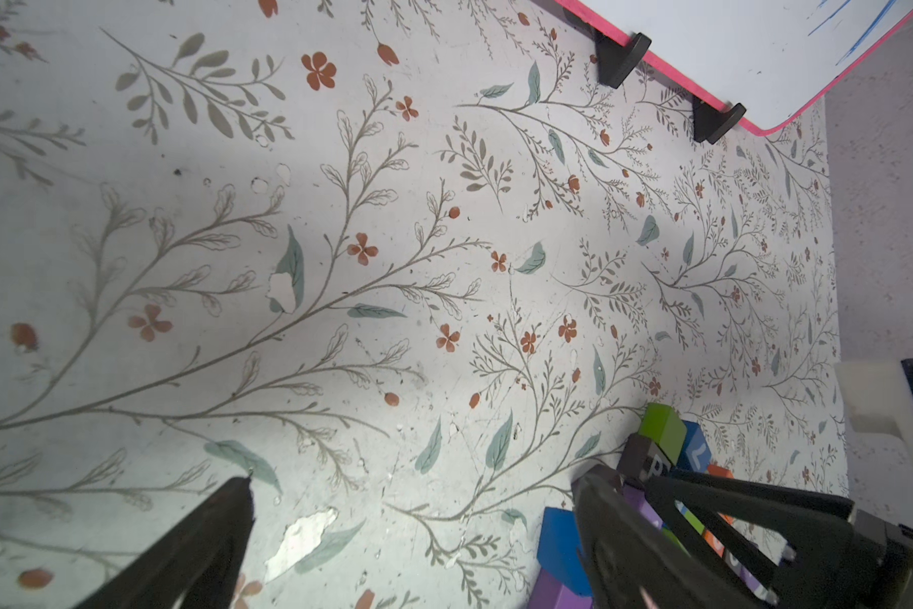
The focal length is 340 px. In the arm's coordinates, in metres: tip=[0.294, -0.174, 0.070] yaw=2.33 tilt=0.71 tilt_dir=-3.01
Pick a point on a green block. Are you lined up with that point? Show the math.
Green block: pixel (664, 428)
Going straight down, the gripper lands at: (360, 429)
Offset right in the picture ≈ 0.218 m
Offset up in the picture ≈ -0.021 m
Picture right, in the arm's axes = (cos(yaw), sin(yaw)) = (cos(2.33), sin(2.33)) = (-0.688, 0.725)
Picture up, in the arm's axes = (-sin(yaw), cos(yaw)) = (-0.725, -0.688)
Move = offset right × picture right + offset up × picture up = 0.218 × (-0.688, 0.725) + (-0.021) × (-0.725, -0.688) = (-0.135, 0.172) m
Goal = tip + move = (0.294, -0.174) + (-0.135, 0.172) = (0.159, -0.002) m
Length of the move = √((-0.135)² + 0.172²) = 0.219 m
Lined up (within 0.02 m)? 0.219 ≥ 0.02, so no
